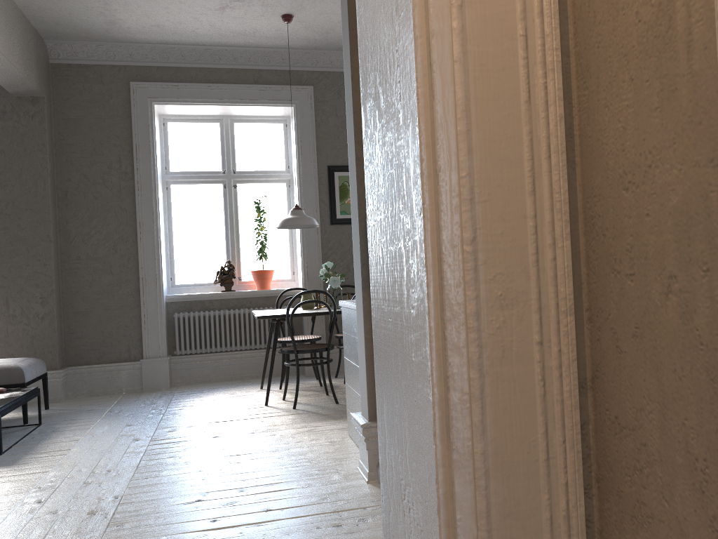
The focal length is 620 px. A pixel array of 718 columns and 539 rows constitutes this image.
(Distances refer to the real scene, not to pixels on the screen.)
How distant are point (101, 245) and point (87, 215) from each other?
0.30m

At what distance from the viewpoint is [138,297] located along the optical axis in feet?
19.6

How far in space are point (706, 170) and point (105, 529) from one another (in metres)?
2.73

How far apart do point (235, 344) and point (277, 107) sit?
247 centimetres

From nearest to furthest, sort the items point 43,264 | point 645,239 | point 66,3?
point 645,239 → point 66,3 → point 43,264

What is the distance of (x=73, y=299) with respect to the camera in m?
5.84

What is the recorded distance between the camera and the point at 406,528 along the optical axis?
105 cm

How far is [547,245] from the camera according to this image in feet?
2.91

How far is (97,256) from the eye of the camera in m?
5.90

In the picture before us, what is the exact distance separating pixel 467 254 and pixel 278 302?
19.0 feet

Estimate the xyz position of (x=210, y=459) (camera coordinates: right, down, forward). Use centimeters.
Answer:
(-101, 109, 356)

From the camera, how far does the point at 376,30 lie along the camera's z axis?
1.08 meters

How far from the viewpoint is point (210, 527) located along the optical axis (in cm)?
258

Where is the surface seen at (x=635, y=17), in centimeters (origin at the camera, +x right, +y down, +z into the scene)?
(32, -32, 80)

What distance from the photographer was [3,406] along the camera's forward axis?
3.98 meters

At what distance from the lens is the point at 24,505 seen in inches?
116

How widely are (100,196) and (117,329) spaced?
1.28 m

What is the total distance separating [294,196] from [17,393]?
3.27 meters

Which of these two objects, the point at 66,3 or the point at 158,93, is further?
the point at 158,93

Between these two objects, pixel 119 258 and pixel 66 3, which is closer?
pixel 66 3

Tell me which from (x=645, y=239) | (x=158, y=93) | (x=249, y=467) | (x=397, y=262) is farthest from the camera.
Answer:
(x=158, y=93)

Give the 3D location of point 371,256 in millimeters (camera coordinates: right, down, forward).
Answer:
(-27, -25, 1201)

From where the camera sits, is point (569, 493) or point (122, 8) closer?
point (569, 493)
